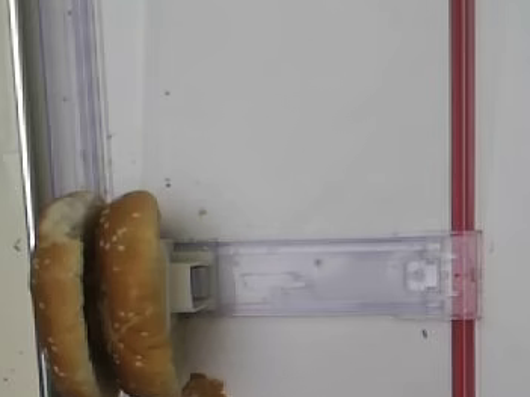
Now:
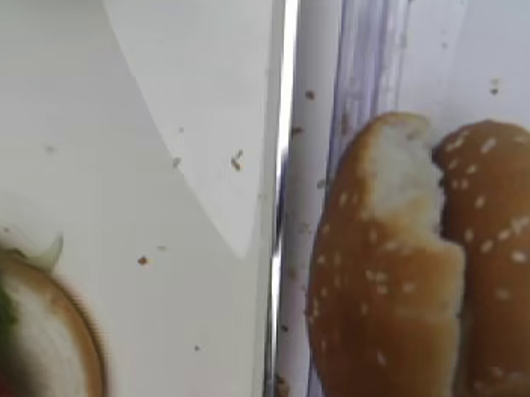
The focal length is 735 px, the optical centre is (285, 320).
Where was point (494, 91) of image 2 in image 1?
[168, 185]
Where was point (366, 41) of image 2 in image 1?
[88, 163]
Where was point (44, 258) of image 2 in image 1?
out of view
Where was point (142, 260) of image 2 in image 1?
out of view
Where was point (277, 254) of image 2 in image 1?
hidden
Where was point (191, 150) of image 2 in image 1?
out of view
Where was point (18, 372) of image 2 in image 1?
out of view
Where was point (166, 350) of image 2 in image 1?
out of view
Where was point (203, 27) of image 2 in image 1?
out of view
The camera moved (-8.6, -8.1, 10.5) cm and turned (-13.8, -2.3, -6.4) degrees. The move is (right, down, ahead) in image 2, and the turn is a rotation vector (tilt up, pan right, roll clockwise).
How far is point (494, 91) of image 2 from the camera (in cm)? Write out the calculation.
Same point in image 1: (168, 185)
Lens distortion: small
Without the rotation = (168, 185) rotated by (13.8, 2.3, 6.4) degrees = (217, -21)
Shift in x = 217 - 494 = -277 px
Pixels from centre = 217 - 285 = -68 px
Depth = (focal length * move right - pixels from centre * move ahead) / shift = (735 * (-8.6) - (-68) * 10.5) / (-277) = (-6321 - (-714)) / (-277) = -5607 / (-277) = 20.2 cm
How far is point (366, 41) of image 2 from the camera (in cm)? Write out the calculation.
Same point in image 1: (88, 163)
Lens distortion: small
Without the rotation = (88, 163) rotated by (13.8, 2.3, 6.4) degrees = (134, -55)
Shift in x = 134 - 366 = -232 px
Pixels from centre = 134 - 285 = -151 px
Depth = (focal length * move right - pixels from centre * move ahead) / shift = (735 * (-8.6) - (-151) * 10.5) / (-232) = (-6321 - (-1585.5)) / (-232) = -4735.5 / (-232) = 20.4 cm
